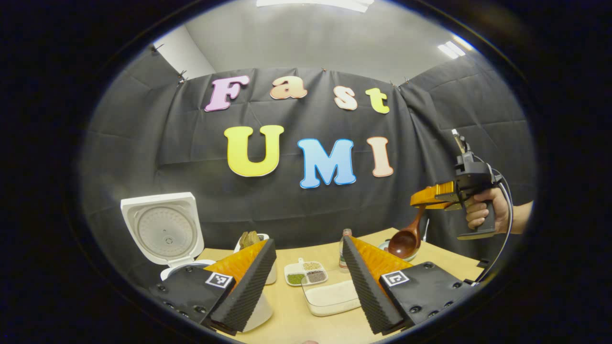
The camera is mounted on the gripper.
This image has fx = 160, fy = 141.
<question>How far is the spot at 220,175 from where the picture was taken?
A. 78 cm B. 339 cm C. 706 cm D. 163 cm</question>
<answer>A</answer>
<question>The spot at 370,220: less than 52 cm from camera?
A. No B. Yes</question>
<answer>A</answer>
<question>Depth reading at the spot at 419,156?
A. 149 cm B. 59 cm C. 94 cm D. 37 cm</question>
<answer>C</answer>
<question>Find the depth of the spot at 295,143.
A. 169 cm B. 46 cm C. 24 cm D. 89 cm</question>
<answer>D</answer>
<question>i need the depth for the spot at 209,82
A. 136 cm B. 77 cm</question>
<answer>B</answer>
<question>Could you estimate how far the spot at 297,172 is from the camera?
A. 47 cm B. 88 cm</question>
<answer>B</answer>
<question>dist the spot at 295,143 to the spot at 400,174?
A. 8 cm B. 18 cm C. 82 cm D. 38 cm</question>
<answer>C</answer>
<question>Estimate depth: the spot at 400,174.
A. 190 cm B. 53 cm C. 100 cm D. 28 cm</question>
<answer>C</answer>
